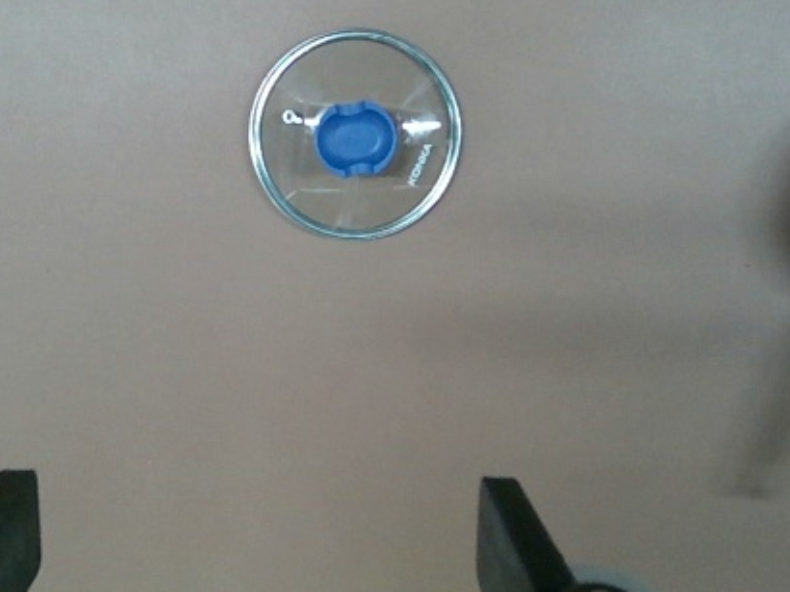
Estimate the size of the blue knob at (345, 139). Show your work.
True size ≈ 6.1 cm
Edges: (314, 142), (395, 135)
Apparent size = sqrt((395 - 314)^2 + (142 - 135)^2) = 81 px
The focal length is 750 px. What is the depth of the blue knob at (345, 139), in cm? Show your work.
Depth = focal length * true size / apparent size = 750 * 6.1 / 81 = 56.5 cm
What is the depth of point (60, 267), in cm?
64.8
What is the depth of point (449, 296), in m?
0.633
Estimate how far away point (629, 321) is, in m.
0.628
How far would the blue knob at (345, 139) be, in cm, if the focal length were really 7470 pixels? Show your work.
Depth = focal length * true size / apparent size = 7470 * 6.1 / 81 = 562.6 cm
